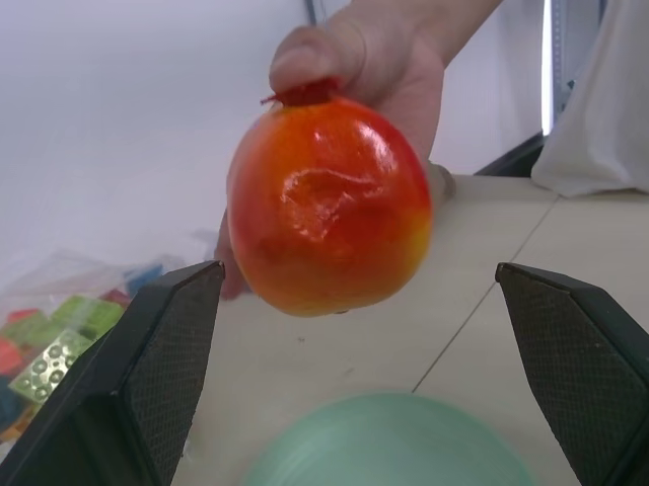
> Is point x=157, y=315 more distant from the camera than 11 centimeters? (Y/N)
N
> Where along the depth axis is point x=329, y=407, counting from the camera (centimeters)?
Close to 30.7 centimeters.
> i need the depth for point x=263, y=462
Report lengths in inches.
Roughly 11.0 inches from the viewpoint.
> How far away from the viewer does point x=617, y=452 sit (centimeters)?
The depth is 6.3 centimeters.
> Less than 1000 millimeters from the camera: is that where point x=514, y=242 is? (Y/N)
Y
